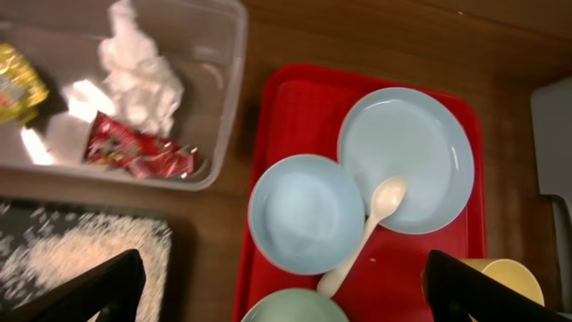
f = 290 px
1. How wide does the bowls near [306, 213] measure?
122 millimeters
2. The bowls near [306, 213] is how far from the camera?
333 millimeters
